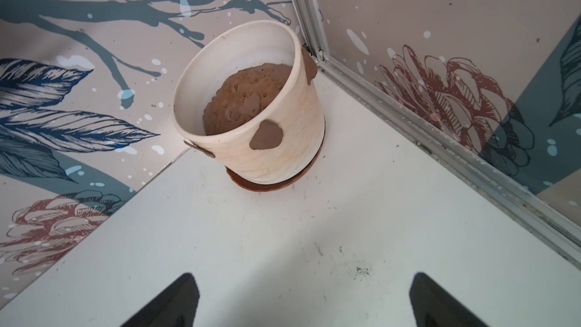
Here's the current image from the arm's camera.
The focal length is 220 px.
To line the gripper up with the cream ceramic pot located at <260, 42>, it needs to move 7.5cm left.
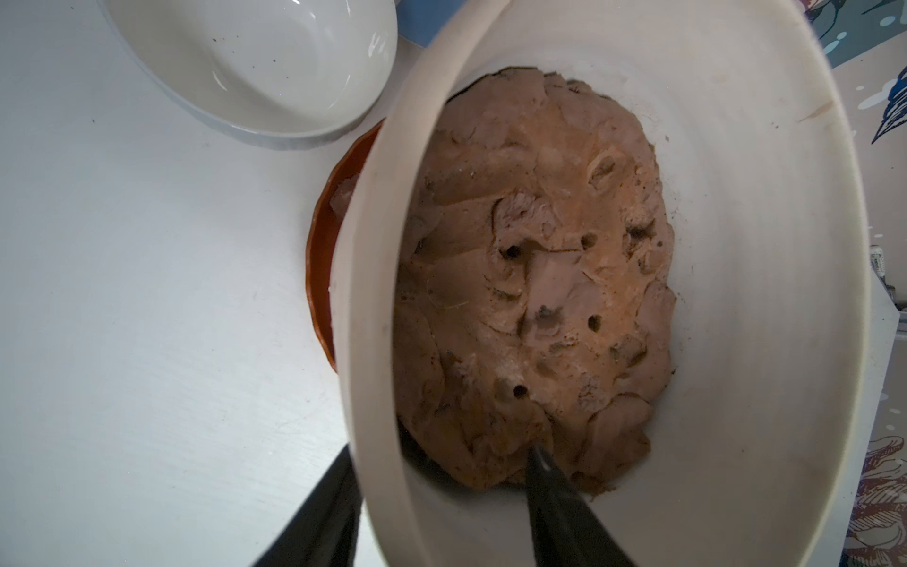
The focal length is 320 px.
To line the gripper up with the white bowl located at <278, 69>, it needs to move 10.1cm left.
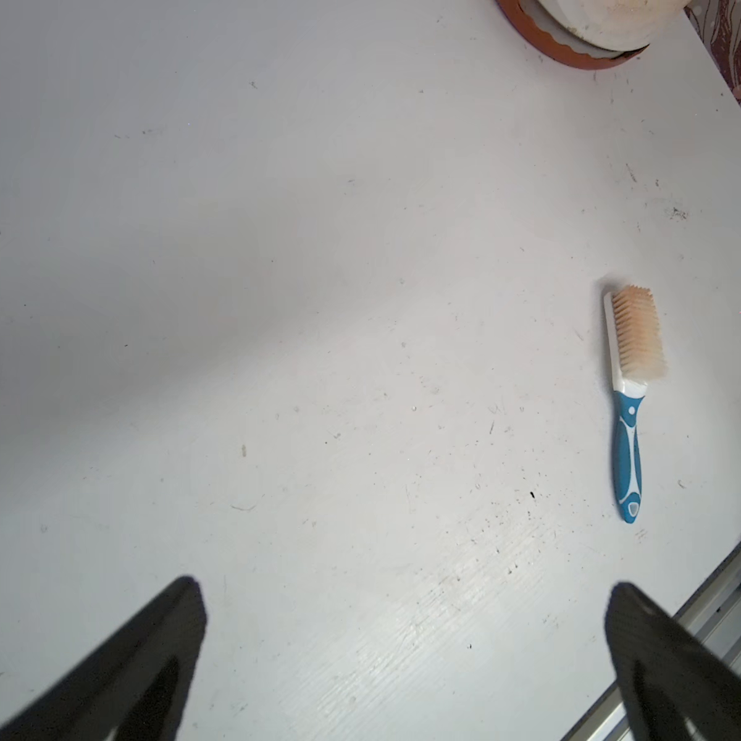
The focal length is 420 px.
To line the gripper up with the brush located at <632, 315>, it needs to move 19.6cm right.
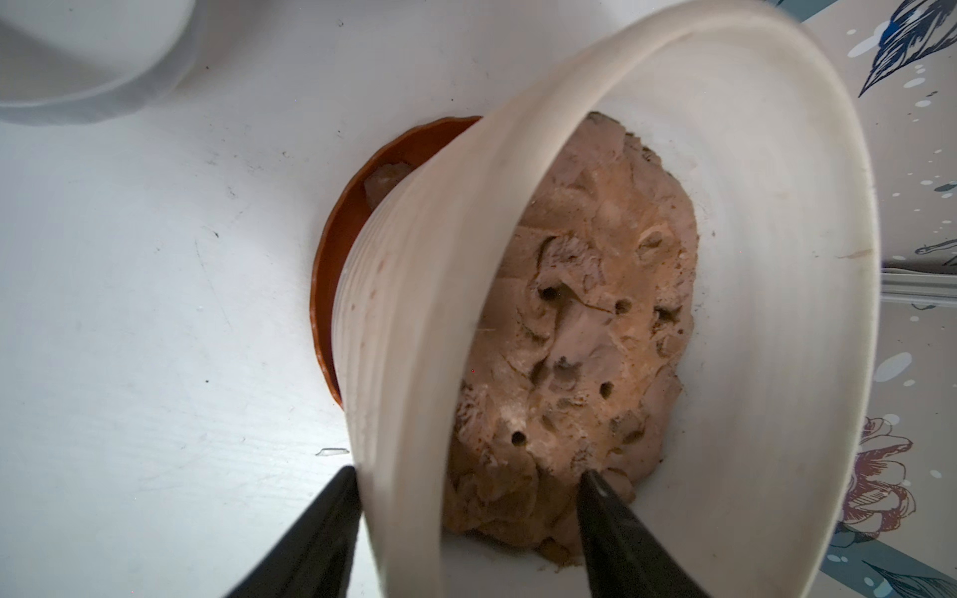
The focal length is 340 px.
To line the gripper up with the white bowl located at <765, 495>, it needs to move 12.5cm right.
